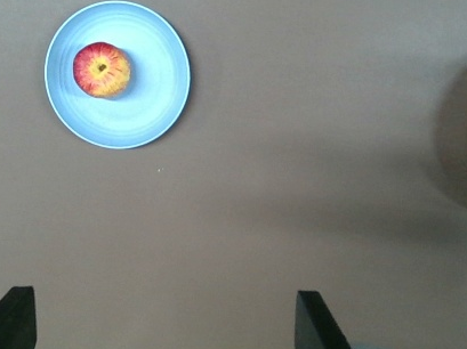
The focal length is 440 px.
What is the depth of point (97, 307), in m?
0.692
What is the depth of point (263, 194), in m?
0.649
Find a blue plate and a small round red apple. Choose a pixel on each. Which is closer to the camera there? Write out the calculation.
Blue plate: at (128, 121), depth: about 63.0 cm
Small round red apple: at (101, 62), depth: about 56.3 cm
Depths: 56.3 < 63.0
Closer to the camera: small round red apple
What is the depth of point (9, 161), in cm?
65.8
